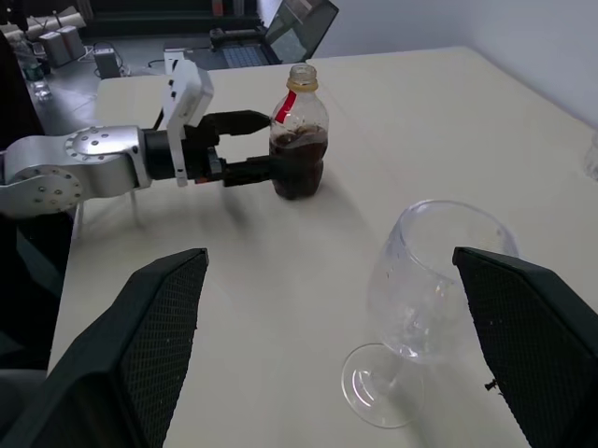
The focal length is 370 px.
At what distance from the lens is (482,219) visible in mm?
201

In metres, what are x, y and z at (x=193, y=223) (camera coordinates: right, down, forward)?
(-0.116, 0.001, 0.432)

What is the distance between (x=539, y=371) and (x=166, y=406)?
71mm

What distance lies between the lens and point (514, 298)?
0.252 ft

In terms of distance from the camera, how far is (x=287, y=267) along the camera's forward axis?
0.40 meters

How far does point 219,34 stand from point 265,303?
1.04m

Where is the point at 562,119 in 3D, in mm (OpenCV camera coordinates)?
(492, -189, 672)

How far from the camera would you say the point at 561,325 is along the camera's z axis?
0.06 meters

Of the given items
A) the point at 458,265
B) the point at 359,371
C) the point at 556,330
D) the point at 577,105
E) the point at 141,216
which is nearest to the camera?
the point at 556,330

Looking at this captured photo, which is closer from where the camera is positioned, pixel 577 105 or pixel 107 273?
pixel 107 273

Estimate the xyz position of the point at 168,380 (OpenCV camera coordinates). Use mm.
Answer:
(-25, 31, 73)

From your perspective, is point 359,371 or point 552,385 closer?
point 552,385

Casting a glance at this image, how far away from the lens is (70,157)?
343 millimetres

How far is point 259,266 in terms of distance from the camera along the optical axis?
39.3cm

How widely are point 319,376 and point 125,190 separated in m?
0.26

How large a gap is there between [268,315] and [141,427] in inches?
11.70

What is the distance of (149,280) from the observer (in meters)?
0.07

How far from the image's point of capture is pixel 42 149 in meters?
0.34

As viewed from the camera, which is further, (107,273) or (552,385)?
(107,273)

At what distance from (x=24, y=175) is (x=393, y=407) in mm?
377

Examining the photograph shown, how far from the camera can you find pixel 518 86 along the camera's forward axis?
0.76 meters

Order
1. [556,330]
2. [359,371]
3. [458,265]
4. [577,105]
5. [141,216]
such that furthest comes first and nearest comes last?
[577,105], [141,216], [359,371], [458,265], [556,330]

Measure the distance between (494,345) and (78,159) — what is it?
14.49 inches
